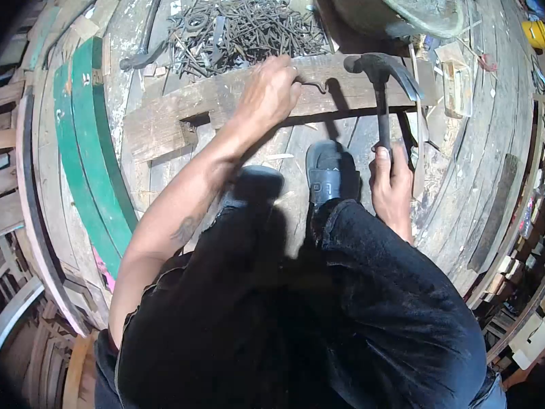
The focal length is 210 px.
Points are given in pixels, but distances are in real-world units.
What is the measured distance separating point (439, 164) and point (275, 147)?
504 mm

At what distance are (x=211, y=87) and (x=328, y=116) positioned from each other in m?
0.260

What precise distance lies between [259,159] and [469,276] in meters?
1.223

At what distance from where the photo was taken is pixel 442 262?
2.120ft

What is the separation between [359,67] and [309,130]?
0.229 m

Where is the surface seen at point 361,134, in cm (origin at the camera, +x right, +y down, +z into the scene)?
(21.0, -16.9, 45.1)

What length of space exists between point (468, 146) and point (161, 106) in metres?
0.903

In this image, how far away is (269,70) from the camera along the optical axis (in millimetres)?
253

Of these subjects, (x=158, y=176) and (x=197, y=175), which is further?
(x=158, y=176)

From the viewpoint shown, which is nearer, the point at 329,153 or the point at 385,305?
the point at 385,305

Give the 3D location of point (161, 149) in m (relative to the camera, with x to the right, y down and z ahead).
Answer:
(-0.221, -0.108, 0.364)

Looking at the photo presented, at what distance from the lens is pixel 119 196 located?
467 mm

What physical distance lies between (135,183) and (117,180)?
57mm

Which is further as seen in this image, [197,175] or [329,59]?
[329,59]

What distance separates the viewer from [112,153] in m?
0.415

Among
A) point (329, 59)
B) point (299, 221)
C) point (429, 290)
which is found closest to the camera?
point (429, 290)

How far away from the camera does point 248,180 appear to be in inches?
17.42

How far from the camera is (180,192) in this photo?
0.246 meters

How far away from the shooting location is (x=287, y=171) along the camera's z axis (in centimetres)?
48.5

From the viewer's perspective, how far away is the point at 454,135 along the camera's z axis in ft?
1.472

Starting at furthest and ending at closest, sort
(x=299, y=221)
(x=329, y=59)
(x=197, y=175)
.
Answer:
(x=299, y=221) → (x=329, y=59) → (x=197, y=175)

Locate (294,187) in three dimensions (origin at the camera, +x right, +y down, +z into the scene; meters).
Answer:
(0.053, -0.041, 0.501)

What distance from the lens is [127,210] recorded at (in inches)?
19.14
